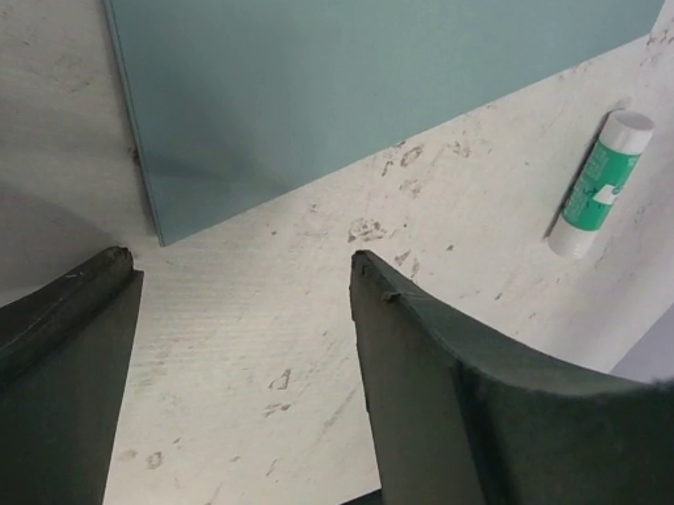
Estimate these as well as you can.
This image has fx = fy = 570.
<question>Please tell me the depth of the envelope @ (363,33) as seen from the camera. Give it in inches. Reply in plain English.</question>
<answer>The envelope @ (363,33) lies at roughly 5.9 in from the camera.</answer>
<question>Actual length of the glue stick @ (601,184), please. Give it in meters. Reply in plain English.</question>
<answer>Lengthwise, the glue stick @ (601,184) comes in at around 0.081 m.</answer>
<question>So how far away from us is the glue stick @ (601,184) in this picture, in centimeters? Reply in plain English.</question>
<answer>The z-distance from the camera to the glue stick @ (601,184) is 27.0 cm.</answer>
